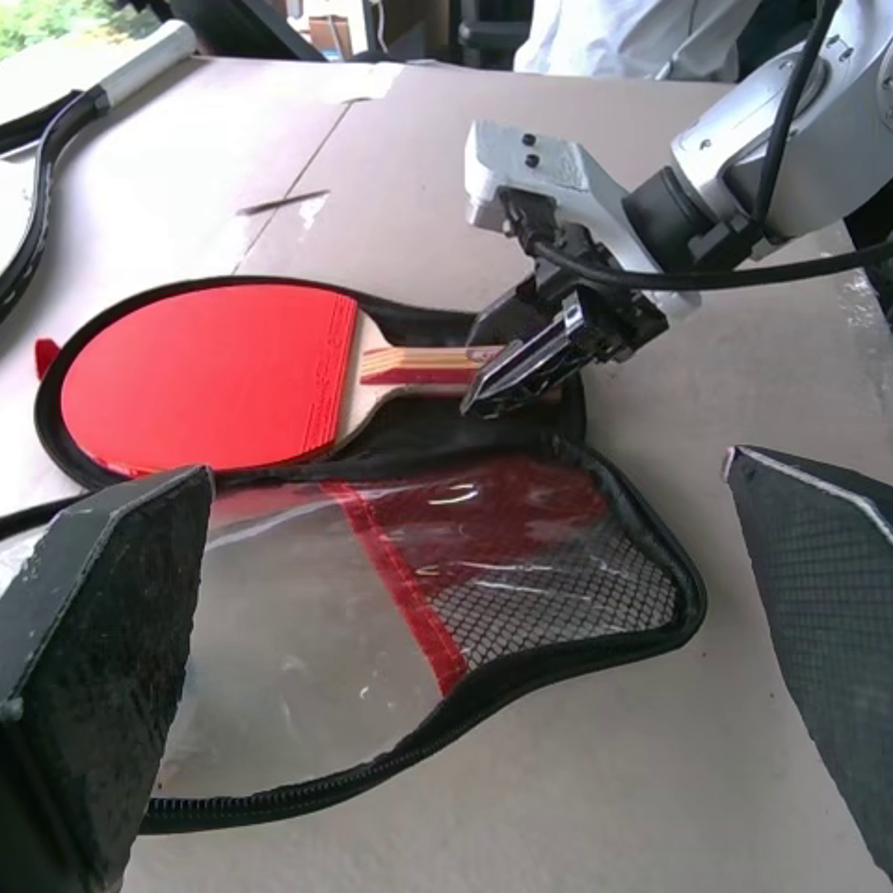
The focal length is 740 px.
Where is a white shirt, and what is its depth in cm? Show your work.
Position in the image: (588, 38)
Opposite edges: (527, 40), (733, 40)
Span in the image = 733 - 527 = 206 px
True span ≈ 26.8 cm
Depth = focal length × true span / span in the image = 740 × 26.8 / 206 = 96.3 cm
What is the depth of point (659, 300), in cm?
27.0
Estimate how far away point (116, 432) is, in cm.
32.8
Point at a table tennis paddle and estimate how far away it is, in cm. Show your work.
Position in the image: (250, 373)
Opposite edges: (61, 402), (438, 348)
Span in the image = √((438 - 61)² + (402 - 348)²) = 381 px
True span ≈ 17.9 cm
Depth = focal length × true span / span in the image = 740 × 17.9 / 381 = 34.8 cm
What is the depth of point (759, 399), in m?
0.350
